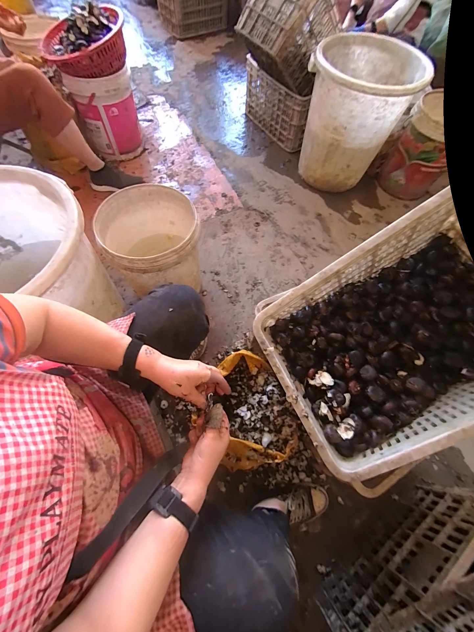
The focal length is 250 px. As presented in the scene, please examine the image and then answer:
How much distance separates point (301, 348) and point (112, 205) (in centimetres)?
74.0

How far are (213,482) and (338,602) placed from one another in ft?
1.364

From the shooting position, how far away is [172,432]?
2.734 feet

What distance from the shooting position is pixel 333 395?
509 millimetres

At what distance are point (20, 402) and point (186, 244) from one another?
22.26 inches

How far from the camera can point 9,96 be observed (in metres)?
0.895

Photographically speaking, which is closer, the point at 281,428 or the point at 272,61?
the point at 281,428

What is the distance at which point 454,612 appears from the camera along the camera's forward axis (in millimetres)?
434

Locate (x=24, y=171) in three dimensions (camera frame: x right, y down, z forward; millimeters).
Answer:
(-536, -364, 622)

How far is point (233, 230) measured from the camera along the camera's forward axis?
1.219 m

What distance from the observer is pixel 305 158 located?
133.0 centimetres

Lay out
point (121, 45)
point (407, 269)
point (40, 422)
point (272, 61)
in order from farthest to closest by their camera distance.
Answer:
point (272, 61)
point (121, 45)
point (407, 269)
point (40, 422)

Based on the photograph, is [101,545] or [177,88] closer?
[101,545]

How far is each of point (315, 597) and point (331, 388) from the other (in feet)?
2.089

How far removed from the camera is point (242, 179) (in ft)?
4.624

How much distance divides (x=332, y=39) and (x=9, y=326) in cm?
164.6

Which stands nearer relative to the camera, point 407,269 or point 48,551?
point 48,551

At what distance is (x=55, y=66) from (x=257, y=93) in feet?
3.431

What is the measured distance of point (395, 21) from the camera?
4.108 ft

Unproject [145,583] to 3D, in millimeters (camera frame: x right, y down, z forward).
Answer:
(-112, 326, 301)

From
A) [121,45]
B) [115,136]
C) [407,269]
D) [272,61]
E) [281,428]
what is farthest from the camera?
[115,136]

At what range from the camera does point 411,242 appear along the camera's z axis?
57.2 centimetres

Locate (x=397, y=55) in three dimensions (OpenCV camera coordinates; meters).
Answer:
(0.722, -1.171, 1.110)
